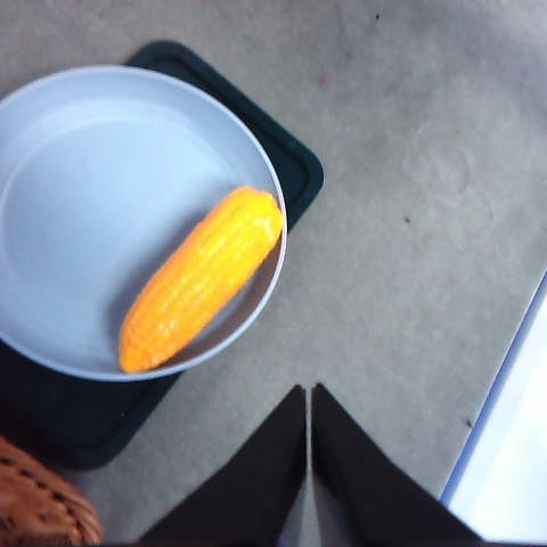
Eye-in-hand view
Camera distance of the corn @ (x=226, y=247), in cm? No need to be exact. The camera is 31 centimetres from the corn @ (x=226, y=247).
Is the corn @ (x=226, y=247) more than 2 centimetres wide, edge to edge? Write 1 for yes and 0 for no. 1
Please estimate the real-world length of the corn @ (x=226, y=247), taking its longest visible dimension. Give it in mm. Around 140 millimetres, longest side.
